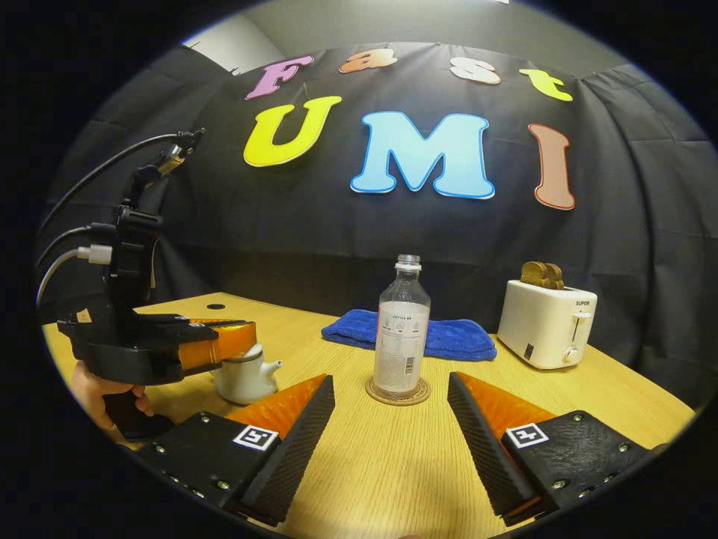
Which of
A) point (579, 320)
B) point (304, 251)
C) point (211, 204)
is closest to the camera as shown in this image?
point (579, 320)

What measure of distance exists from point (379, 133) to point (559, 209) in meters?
0.514

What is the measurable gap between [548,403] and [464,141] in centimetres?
62.8

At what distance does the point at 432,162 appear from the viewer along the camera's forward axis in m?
0.485

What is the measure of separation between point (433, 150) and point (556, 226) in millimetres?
370

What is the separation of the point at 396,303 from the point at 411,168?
0.418 metres

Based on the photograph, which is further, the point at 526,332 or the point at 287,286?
the point at 287,286

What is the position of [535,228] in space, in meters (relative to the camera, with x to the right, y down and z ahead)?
(0.410, -0.115, 0.437)

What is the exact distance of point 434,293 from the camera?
517 millimetres

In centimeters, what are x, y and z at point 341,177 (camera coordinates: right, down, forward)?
(-5.0, -26.0, 55.1)

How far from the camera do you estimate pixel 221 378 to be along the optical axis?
0.194 metres

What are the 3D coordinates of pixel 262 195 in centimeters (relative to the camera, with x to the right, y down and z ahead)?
(-28.2, -24.1, 61.5)

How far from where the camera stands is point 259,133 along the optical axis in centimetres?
62.1

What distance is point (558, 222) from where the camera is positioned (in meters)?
0.419

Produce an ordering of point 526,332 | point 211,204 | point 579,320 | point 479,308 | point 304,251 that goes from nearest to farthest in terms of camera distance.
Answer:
point 579,320, point 526,332, point 479,308, point 304,251, point 211,204

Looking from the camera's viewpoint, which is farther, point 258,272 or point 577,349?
point 258,272

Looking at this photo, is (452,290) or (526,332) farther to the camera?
(452,290)

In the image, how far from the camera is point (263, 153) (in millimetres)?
602

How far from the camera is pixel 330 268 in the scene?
577 millimetres

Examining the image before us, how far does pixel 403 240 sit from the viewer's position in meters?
0.517

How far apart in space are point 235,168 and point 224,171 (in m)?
0.051

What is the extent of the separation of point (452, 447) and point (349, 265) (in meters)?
0.471

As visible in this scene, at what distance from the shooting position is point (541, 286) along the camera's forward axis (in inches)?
12.79
